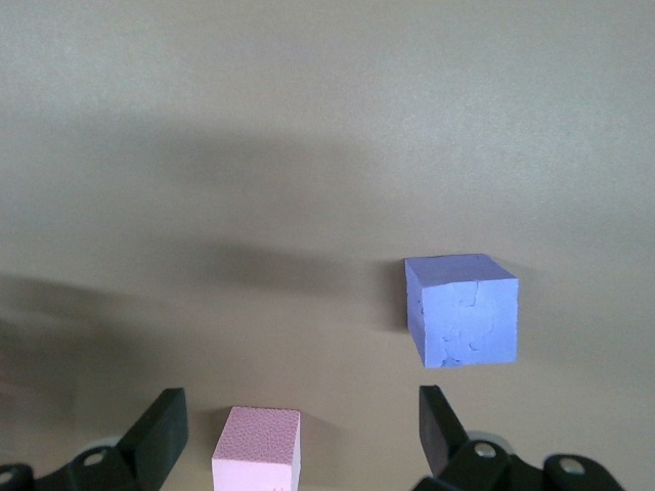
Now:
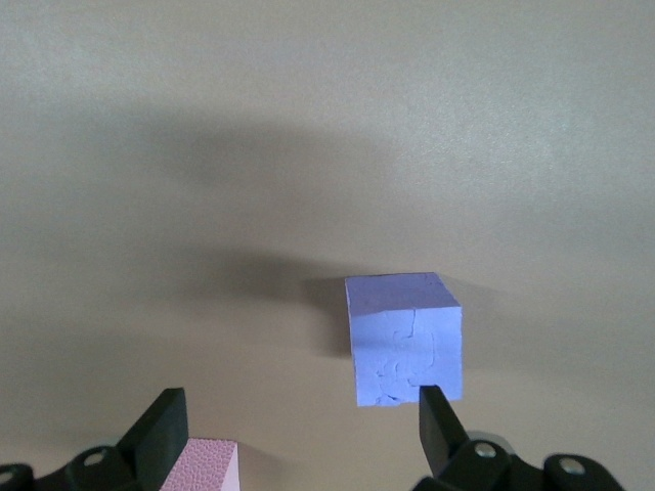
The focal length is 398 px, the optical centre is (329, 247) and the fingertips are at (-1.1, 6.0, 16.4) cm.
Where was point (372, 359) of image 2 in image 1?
[439, 326]
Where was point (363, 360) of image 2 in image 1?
[431, 326]
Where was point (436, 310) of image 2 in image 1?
[496, 281]
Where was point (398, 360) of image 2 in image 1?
[462, 326]
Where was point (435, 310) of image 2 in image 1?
[495, 281]
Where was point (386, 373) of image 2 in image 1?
[450, 338]
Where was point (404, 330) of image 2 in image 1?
[468, 299]
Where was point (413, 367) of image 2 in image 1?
[475, 333]
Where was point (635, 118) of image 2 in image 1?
out of view
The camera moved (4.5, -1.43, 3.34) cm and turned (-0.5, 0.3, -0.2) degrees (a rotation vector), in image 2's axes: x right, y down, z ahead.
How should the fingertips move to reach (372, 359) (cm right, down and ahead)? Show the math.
Same point in image 1: (439, 326)
Lens distortion: small
Corrected for the turn = (439, 326) rotated by (0.5, -0.3, 0.2) degrees = (436, 323)
Disparity in x = 436 - 372 = 64 px
Pixels from centre = 436 - 329 = 107 px
Depth = (focal length × move right - pixels from centre × move ahead) / disparity = (398 × 4.5 - 107 × 3.34) / 64 = (1791 - 357.38) / 64 = 1433.62 / 64 = 22.4 cm
Right of the camera = (x - centre x) × depth / focal length = (372 - 329) × 22.4 / 398 = 2.4 cm
Down from the camera = (y - centre y) × depth / focal length = (359 - 247) × 22.4 / 398 = 6.3 cm
Offset = (right, down, depth) - fingertips = (2.4, 6.3, 22.4) - (-1.1, 6.0, 16.4) = (3.5, 0.3, 6.0) cm
Between the fingers? no
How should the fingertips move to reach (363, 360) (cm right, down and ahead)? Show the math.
Same point in image 1: (431, 326)
Lens distortion: small
Corrected for the turn = (431, 326) rotated by (0.5, -0.3, 0.2) degrees = (428, 323)
Disparity in x = 428 - 363 = 65 px
Pixels from centre = 428 - 329 = 99 px
Depth = (focal length × move right - pixels from centre × move ahead) / disparity = (398 × 4.5 - 99 × 3.34) / 65 = (1791 - 330.66) / 65 = 1460.34 / 65 = 22.5 cm
Right of the camera = (x - centre x) × depth / focal length = (363 - 329) × 22.5 / 398 = 1.9 cm
Down from the camera = (y - centre y) × depth / focal length = (360 - 247) × 22.5 / 398 = 6.4 cm
Offset = (right, down, depth) - fingertips = (1.9, 6.4, 22.5) - (-1.1, 6.0, 16.4) = (3.0, 0.4, 6.1) cm
Between the fingers? no
